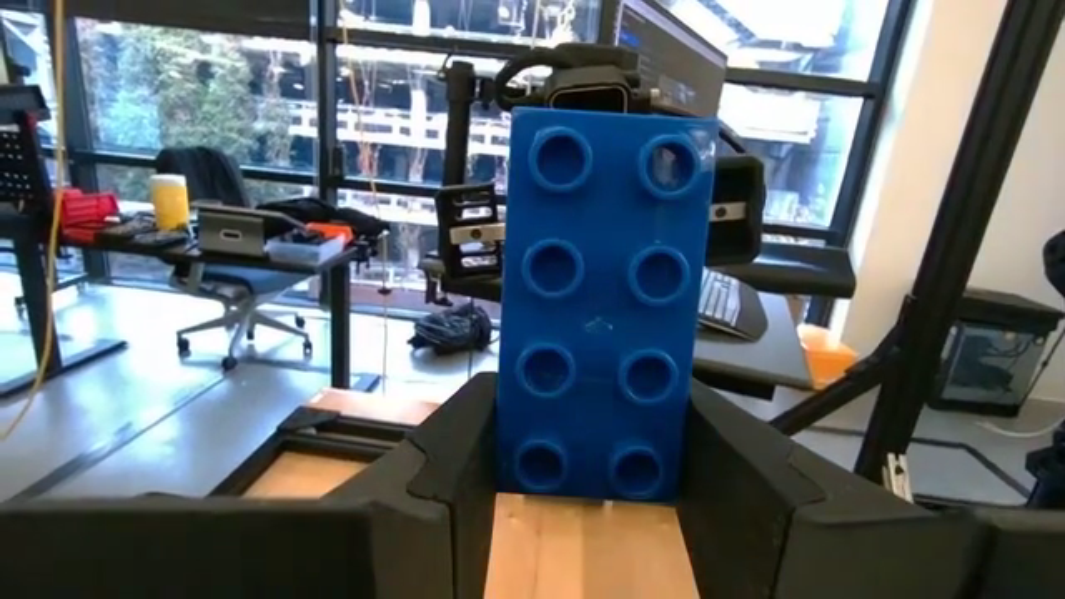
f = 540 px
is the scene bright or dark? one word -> Bright
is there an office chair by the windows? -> Yes, there is one.
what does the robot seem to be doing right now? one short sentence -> It seems to be gripping a blue toy brick between its fingers.
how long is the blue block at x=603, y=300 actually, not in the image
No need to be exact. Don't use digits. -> sixty-three millimetres
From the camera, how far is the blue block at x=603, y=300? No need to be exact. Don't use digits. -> eighty-five millimetres
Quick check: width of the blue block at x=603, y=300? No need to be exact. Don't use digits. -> thirty-one millimetres
